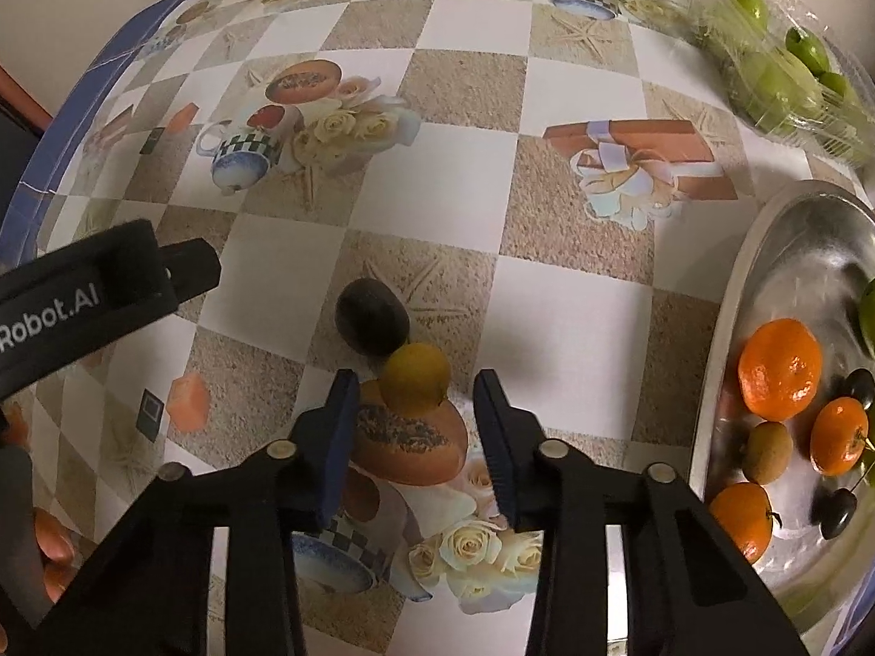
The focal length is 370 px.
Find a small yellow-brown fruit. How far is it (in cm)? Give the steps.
Position in the image: (415, 378)
Endpoints: (388, 407), (442, 353)
Size in pixels = √((442 − 388)² + (407 − 353)²) = 76 px
True size ≈ 2.6 cm
Distance = focal length × true size ÷ size in pixels = 370 × 2.6 ÷ 76 = 12.7 cm
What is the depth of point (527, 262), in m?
0.143
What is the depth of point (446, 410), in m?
0.133
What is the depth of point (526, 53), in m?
0.175
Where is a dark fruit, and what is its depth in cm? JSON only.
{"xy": [370, 315], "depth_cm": 12.5}
